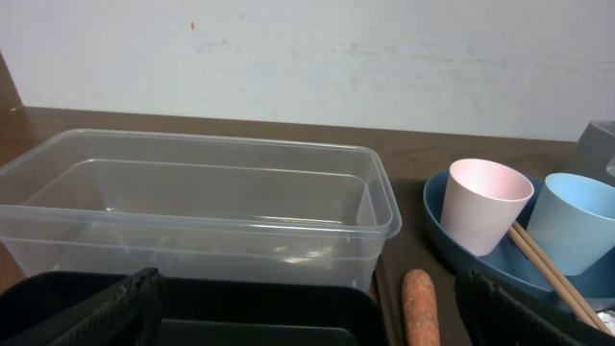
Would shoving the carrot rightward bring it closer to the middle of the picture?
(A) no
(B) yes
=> A
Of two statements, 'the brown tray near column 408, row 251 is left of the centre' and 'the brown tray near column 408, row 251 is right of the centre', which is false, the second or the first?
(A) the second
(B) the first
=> B
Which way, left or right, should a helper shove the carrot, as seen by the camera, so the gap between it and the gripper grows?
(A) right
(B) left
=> A
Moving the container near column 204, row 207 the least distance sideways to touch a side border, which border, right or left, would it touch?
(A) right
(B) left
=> B
